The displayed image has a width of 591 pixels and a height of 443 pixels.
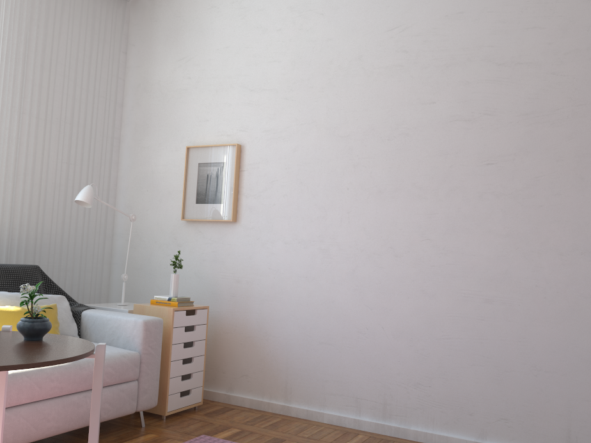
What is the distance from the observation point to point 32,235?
362 centimetres

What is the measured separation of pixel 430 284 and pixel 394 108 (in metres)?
1.05

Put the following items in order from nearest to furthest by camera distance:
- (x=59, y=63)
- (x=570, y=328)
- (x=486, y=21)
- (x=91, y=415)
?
(x=91, y=415) → (x=570, y=328) → (x=486, y=21) → (x=59, y=63)

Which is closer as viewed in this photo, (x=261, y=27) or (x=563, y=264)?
(x=563, y=264)

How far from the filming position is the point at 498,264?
3.01 metres

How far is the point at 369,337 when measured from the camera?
3305 mm

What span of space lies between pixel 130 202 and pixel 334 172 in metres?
1.67

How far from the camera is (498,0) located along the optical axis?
10.3 ft

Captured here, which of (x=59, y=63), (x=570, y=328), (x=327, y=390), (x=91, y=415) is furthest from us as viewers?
(x=59, y=63)

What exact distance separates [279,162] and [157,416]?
173 centimetres

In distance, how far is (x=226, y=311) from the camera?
379 centimetres

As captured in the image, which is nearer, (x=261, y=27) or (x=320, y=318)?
(x=320, y=318)

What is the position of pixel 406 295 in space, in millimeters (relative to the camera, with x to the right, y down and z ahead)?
(634, 420, 3226)

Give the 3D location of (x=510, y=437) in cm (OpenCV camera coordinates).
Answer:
(111, 112, 290)

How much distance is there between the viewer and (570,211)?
113 inches

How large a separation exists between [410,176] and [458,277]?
64cm

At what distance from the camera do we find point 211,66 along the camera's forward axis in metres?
4.03

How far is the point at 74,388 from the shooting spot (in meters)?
2.61

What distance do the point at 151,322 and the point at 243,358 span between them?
2.77 ft

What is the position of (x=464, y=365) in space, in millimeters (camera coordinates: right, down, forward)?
(911, 778, 3044)

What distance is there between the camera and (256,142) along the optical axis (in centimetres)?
380

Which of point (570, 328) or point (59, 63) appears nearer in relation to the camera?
point (570, 328)

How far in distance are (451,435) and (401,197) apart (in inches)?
52.9
